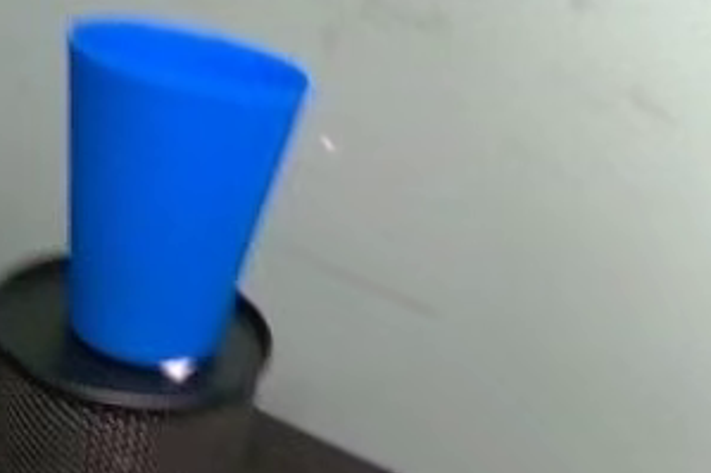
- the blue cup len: 0.092 m
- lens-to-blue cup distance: 0.216 m
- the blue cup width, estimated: 0.050 m
